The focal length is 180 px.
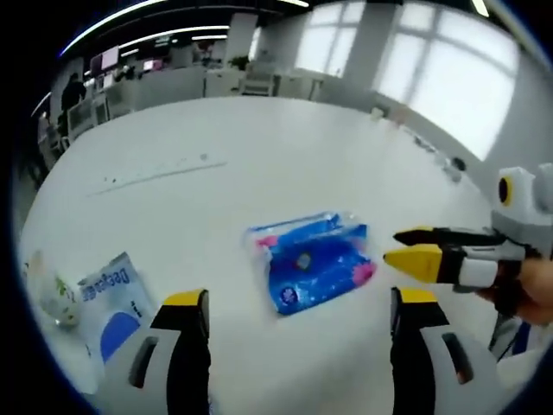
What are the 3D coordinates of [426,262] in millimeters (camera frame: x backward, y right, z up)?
(-109, 100, -37)

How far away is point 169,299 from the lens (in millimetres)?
77

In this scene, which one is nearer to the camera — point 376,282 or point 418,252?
point 418,252

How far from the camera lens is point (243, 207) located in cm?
24.6

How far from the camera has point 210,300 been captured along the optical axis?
6.03 inches

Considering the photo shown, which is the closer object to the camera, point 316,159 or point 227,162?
point 227,162

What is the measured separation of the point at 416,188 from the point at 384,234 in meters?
0.26

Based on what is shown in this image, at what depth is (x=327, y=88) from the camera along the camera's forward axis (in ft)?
8.13

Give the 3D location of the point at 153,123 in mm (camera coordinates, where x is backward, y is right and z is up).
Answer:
(-408, -456, 290)

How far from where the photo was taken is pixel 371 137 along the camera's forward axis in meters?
0.63

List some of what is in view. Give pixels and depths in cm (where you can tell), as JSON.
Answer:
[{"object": "small white pouch", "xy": [56, 294]}, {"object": "white table", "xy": [259, 147], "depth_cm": 37.4}, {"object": "blue plastic-wrapped tissue pack", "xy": [312, 259], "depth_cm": 19.6}, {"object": "white-and-blue packet", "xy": [113, 298]}]

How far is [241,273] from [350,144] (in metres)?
0.47

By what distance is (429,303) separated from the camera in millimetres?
71

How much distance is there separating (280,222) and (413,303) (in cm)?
18.9

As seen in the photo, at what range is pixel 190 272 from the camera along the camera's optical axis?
0.17 m

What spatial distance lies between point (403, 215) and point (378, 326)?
0.23 meters

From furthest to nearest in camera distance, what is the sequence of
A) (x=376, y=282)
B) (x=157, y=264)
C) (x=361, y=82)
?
1. (x=361, y=82)
2. (x=376, y=282)
3. (x=157, y=264)

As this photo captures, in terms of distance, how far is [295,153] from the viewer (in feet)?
1.26
